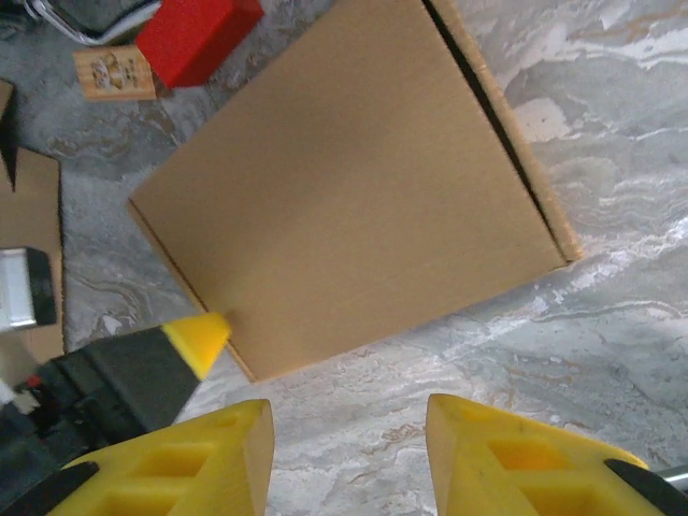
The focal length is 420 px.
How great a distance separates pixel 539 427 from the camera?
74 millimetres

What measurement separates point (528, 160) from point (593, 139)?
0.05 m

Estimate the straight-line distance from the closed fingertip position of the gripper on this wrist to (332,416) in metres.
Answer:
0.23

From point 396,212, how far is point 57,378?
0.18 meters

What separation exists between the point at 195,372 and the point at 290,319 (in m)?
0.06

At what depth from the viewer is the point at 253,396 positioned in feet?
1.11

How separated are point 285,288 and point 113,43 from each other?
18.3 cm

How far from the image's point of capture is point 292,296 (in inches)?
9.10

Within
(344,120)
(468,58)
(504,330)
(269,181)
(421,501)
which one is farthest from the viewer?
(421,501)

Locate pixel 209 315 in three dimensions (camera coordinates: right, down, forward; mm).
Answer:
(-78, 33, 240)

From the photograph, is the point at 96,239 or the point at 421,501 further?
the point at 96,239

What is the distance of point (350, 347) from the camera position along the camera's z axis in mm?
227

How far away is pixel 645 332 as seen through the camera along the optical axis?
0.690 feet

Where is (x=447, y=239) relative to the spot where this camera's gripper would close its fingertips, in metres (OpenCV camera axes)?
(0.045, -0.044, 0.094)

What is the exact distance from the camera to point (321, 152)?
19.6 cm

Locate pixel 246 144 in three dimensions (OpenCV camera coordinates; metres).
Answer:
(-0.049, -0.056, 0.208)

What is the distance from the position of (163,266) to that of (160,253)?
72mm

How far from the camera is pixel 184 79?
0.23m

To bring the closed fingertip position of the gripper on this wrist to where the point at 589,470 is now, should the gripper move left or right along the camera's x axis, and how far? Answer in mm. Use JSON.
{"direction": "right", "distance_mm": 34}

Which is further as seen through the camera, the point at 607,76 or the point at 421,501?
the point at 421,501

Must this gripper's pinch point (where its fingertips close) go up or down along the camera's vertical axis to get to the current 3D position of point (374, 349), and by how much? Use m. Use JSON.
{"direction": "down", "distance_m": 0.025}

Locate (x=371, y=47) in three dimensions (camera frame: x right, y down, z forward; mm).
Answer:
(11, -86, 170)

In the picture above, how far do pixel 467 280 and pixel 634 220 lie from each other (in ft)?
0.28

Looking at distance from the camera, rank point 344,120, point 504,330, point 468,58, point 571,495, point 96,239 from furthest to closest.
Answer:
1. point 96,239
2. point 504,330
3. point 344,120
4. point 468,58
5. point 571,495

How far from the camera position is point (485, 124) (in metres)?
0.17

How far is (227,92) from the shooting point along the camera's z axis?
24.6 centimetres

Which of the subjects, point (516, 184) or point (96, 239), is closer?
point (516, 184)
